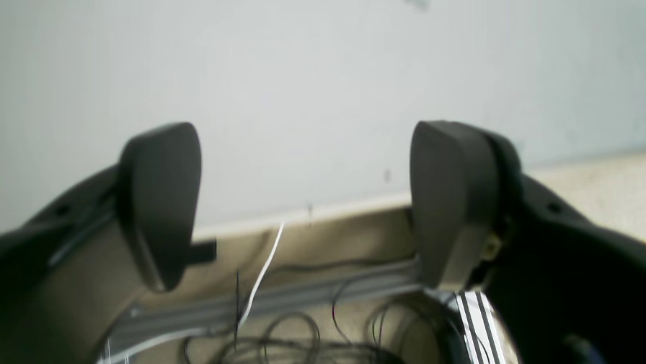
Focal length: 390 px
From the viewpoint of this photo, the surface at (285, 84) is 0.191m away.
The z-distance from the camera to the surface at (427, 8) is 0.189m.
The camera is separated from the surface at (237, 194) by 0.181m.
In this image, the depth of the surface at (517, 285) is roughly 0.078m.
